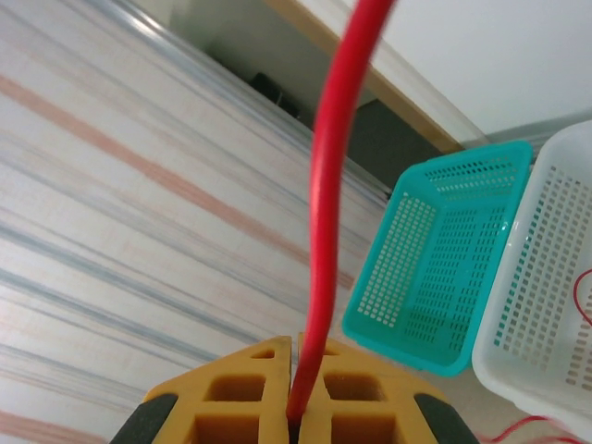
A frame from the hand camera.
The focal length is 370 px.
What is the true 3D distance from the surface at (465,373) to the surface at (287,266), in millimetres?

450 mm

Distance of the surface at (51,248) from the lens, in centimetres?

67.6 cm

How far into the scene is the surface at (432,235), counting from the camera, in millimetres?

715 mm

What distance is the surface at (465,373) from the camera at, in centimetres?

52.8 cm

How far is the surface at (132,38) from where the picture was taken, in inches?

28.6 in

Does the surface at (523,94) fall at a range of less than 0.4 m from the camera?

no

